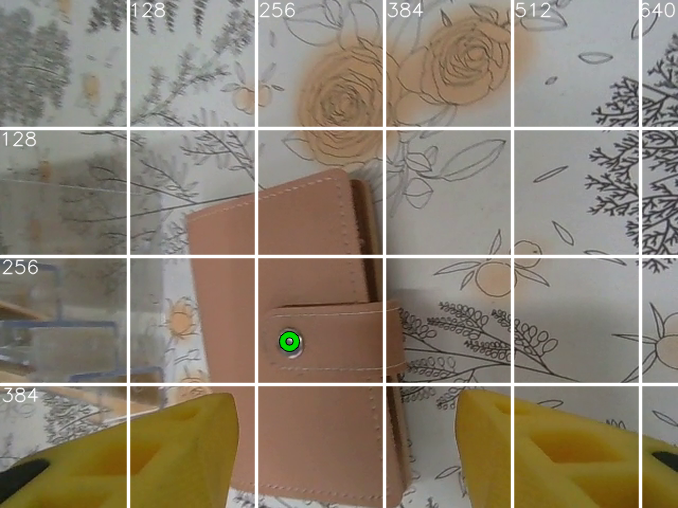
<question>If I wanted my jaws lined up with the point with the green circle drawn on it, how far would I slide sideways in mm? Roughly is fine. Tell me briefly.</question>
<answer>That's 17 millimetres left.</answer>
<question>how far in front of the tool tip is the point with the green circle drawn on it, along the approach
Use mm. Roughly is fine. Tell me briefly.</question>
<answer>Something like 37 millimetres.</answer>
